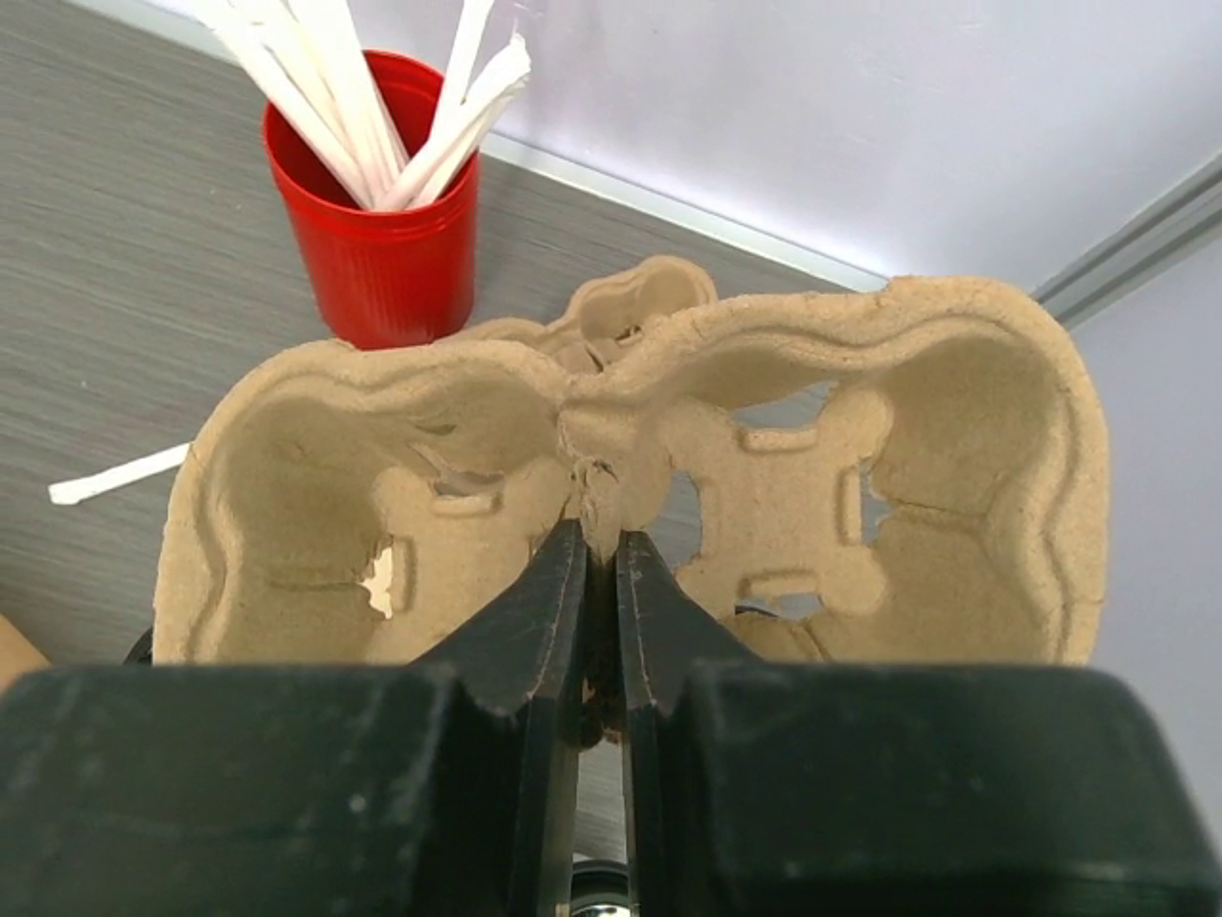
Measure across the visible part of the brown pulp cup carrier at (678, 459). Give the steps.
Physical size ~ 19.3 cm
Endpoints: (185, 461), (1105, 458)
Size in the image = sqrt((1105 - 185)**2 + (461 - 458)**2) = 920 px
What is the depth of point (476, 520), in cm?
19.3
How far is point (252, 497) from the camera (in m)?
0.175
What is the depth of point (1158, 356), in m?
0.470
